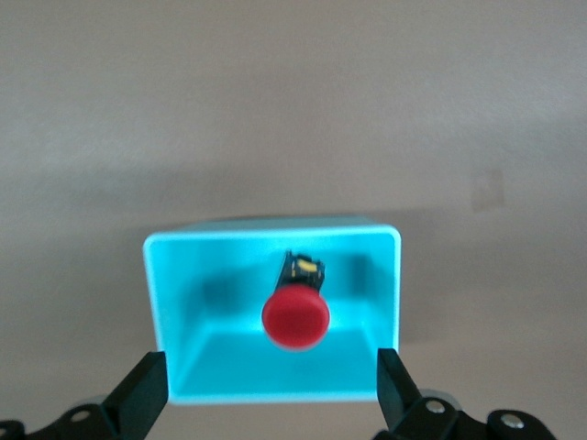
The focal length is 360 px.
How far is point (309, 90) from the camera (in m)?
0.249
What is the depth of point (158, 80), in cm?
25.0
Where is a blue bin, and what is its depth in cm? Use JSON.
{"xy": [162, 302], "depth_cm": 21.8}
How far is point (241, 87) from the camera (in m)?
0.250
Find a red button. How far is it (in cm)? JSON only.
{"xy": [294, 319], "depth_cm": 20.1}
